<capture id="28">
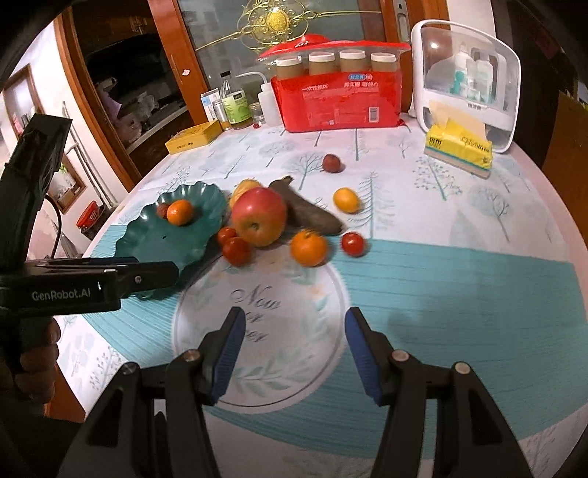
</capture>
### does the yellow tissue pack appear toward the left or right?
right

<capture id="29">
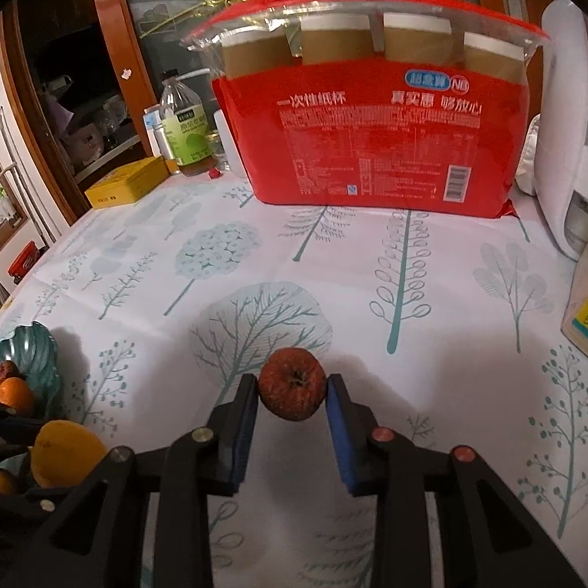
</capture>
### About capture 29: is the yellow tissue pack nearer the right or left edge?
left

